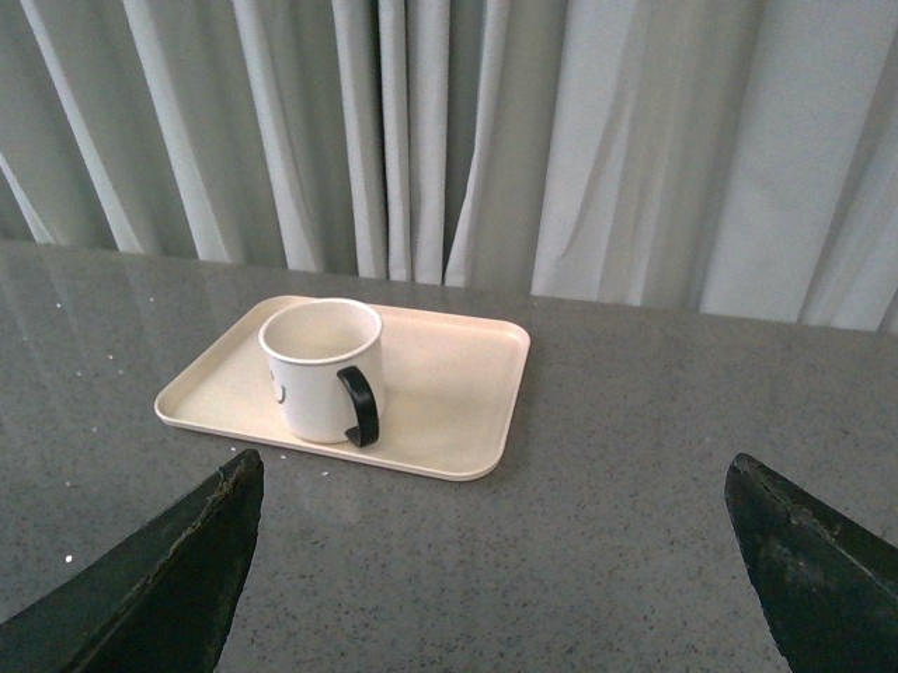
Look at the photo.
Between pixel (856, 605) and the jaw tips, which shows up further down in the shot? Pixel (856, 605)
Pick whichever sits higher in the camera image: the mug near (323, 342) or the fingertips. The mug near (323, 342)
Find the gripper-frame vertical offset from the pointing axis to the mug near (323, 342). Down 16.8 cm
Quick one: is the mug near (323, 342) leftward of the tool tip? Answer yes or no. Yes
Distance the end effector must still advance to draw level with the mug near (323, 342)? 33.5 cm
